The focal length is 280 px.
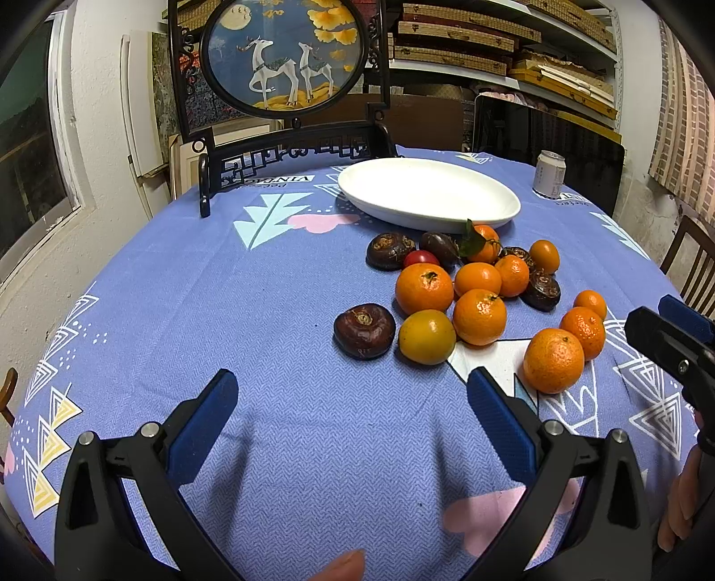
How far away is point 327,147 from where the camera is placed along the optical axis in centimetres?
48.9

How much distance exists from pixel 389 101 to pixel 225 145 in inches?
13.20

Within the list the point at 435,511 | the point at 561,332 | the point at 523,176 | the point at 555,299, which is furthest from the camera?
the point at 523,176

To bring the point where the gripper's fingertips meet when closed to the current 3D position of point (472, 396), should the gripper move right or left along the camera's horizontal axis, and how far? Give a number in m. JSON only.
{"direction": "right", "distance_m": 0.051}

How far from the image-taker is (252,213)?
0.356 m

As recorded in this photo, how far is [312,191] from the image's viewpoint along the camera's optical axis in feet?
1.346

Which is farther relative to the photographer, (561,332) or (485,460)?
(561,332)

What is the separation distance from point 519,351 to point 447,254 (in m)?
0.105

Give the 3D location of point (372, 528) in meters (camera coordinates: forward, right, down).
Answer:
(0.098, 0.009, 0.116)

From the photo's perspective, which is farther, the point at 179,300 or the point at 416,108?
the point at 416,108

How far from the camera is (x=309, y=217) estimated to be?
340 mm

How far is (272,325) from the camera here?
206 mm

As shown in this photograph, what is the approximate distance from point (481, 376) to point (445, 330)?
0.219 ft

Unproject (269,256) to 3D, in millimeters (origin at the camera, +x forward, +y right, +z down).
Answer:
(277, -88, -37)

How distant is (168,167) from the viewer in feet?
3.755

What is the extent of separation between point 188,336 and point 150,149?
4.730 ft

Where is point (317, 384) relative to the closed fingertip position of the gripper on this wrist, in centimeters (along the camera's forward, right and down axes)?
(3.6, -2.3, 2.4)

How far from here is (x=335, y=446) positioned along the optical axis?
13.5 centimetres

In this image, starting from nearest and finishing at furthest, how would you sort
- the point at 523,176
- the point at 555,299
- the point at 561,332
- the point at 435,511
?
the point at 435,511, the point at 561,332, the point at 555,299, the point at 523,176

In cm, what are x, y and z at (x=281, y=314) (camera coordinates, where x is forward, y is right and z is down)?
(21.4, -5.8, 1.8)

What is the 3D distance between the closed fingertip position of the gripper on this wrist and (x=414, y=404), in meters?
0.055

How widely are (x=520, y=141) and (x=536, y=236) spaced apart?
980 mm

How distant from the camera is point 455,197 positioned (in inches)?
14.92

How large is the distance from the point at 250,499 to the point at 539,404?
0.612ft

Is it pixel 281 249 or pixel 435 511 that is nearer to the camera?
pixel 435 511

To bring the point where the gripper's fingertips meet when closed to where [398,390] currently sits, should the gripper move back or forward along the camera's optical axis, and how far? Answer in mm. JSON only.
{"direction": "forward", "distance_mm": 32}

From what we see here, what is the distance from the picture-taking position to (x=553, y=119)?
0.807 metres
